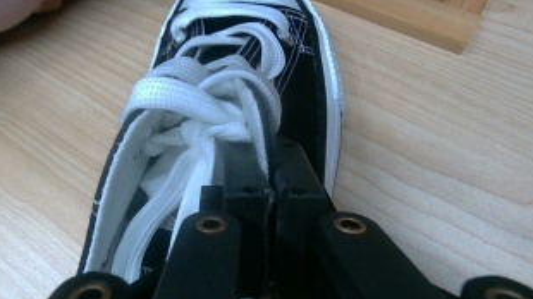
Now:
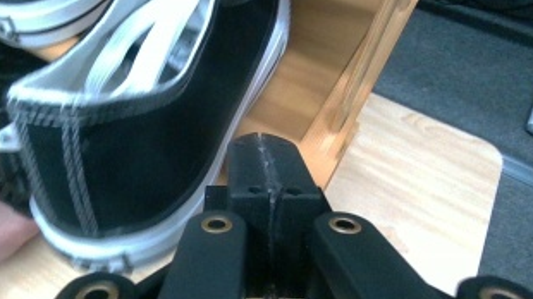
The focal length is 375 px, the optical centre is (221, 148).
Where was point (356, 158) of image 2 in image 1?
out of view
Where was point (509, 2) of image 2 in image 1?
out of view
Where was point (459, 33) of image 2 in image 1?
out of view
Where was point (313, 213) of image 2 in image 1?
on the gripper
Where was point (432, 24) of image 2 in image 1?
out of view
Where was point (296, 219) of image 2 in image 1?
on the gripper
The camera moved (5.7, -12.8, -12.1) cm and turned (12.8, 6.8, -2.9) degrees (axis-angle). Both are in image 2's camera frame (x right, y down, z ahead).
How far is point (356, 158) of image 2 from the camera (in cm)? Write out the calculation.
In image 1: out of view, so can't triangulate
Depth: about 42.7 cm
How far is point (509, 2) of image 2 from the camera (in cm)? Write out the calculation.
In image 1: out of view, so can't triangulate
Depth: about 163.8 cm
